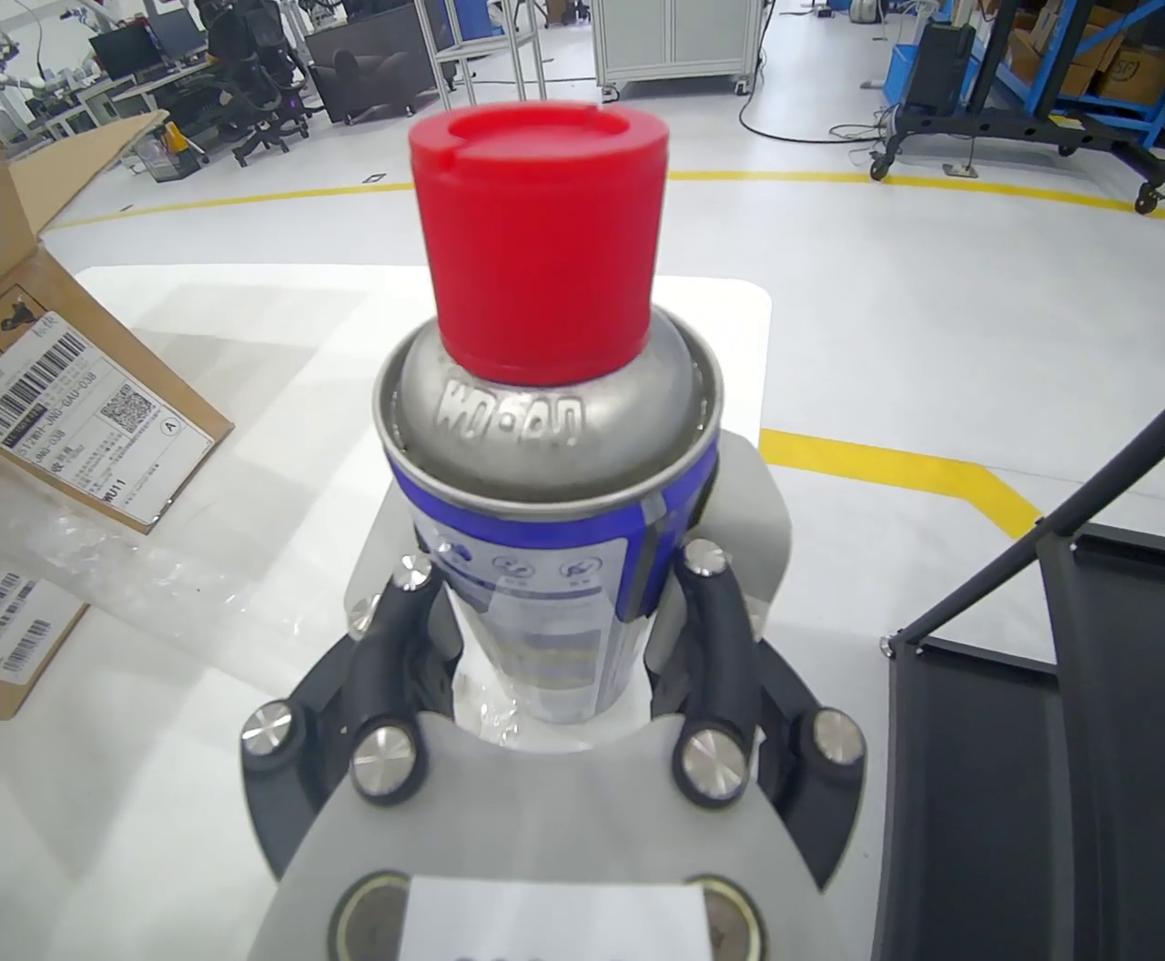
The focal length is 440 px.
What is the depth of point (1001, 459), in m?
0.87
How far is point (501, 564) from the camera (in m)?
0.07
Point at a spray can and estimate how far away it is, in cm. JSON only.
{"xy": [548, 421], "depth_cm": 6.1}
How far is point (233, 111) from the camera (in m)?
3.38
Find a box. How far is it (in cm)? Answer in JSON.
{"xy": [95, 415], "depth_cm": 24.8}
